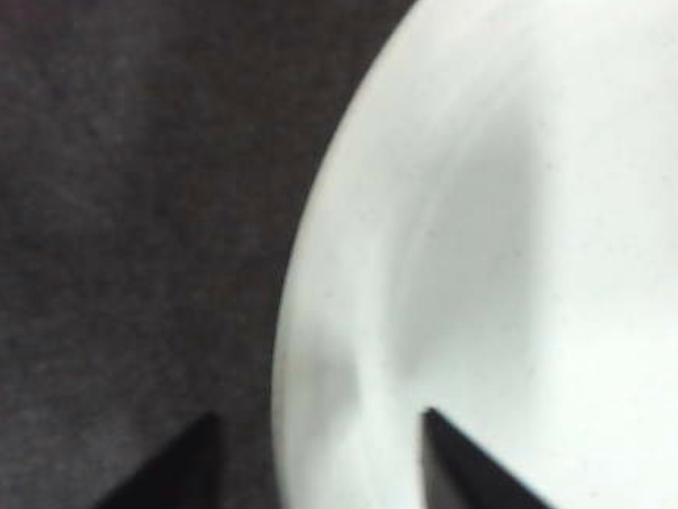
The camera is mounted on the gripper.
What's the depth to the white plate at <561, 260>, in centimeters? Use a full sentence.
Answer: From where the picture was taken, the white plate at <561, 260> is about 14.3 centimeters away.
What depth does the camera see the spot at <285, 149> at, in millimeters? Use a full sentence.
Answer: The camera is separated from the spot at <285, 149> by 134 millimeters.
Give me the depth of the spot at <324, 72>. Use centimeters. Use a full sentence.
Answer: Measured from the camera, the spot at <324, 72> is 13.3 centimeters away.
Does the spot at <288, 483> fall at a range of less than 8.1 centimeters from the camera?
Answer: no
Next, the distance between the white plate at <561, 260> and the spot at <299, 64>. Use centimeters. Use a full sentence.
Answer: Taking depth into account, the white plate at <561, 260> and the spot at <299, 64> are 6.4 centimeters apart.
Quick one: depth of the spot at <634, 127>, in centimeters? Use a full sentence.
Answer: The distance between the lens and the spot at <634, 127> is 14.2 centimeters.
